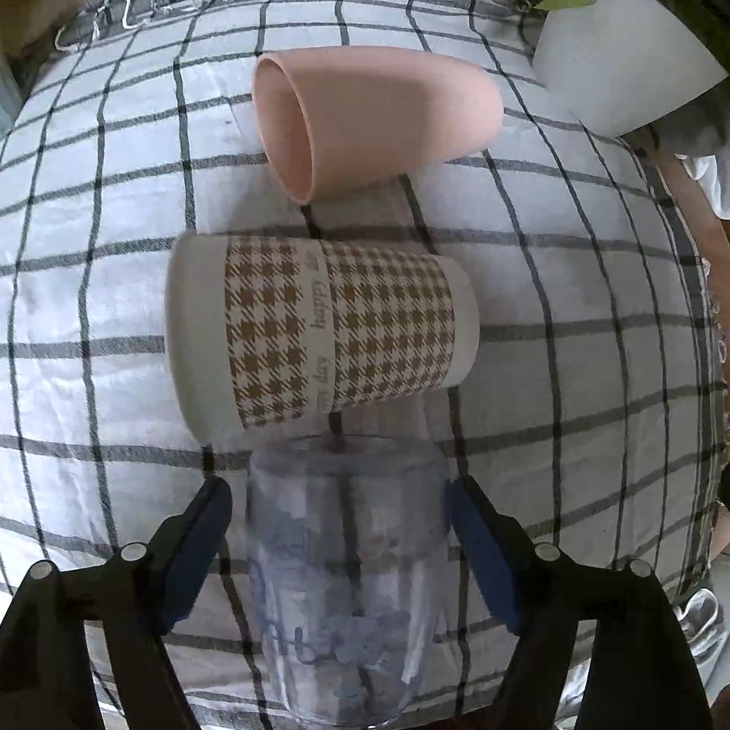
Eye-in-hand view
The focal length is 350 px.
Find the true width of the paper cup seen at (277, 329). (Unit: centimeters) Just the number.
5.4

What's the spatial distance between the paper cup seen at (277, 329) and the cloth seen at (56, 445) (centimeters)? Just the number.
15.1

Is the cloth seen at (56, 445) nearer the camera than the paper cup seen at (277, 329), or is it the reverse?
paper cup

